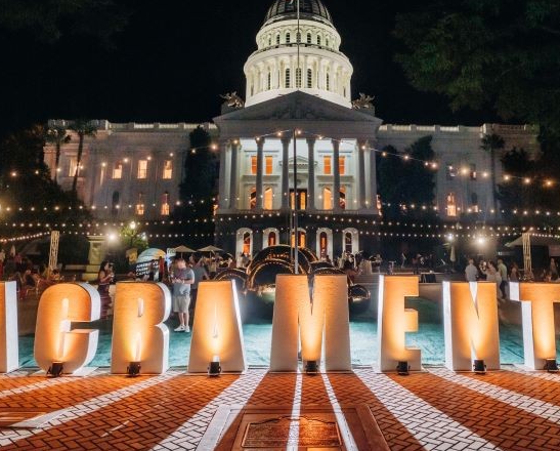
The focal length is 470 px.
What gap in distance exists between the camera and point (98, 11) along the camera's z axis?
69.2ft

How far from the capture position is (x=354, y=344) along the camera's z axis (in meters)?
9.81

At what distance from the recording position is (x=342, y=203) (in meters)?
48.0

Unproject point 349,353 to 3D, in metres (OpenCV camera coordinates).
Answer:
(1.03, 1.86, 7.16)

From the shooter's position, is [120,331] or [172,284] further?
[172,284]

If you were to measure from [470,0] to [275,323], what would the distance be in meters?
16.4

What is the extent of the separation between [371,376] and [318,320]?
3.47 ft

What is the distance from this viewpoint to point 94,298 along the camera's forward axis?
7.20m

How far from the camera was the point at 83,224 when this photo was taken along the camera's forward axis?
33.7 m

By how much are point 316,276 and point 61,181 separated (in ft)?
177

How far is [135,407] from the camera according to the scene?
17.5ft

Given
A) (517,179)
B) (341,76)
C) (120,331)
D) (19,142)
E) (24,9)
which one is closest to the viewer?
(120,331)

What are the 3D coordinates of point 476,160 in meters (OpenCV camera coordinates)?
(23.76, -8.04, 55.99)

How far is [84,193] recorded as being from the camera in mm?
55423

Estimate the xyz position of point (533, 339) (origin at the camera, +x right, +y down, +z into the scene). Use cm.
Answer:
(391, 172, 742)

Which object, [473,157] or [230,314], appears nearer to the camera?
[230,314]

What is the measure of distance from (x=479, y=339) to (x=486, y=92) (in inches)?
584

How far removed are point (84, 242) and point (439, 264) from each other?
27713 millimetres

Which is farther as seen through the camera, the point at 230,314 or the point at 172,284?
the point at 172,284

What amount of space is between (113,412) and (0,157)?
131 ft

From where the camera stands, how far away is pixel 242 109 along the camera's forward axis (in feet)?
154

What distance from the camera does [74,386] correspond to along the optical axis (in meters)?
6.31

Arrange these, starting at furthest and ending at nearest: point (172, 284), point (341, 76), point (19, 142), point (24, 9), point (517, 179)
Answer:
point (341, 76) → point (517, 179) → point (19, 142) → point (24, 9) → point (172, 284)
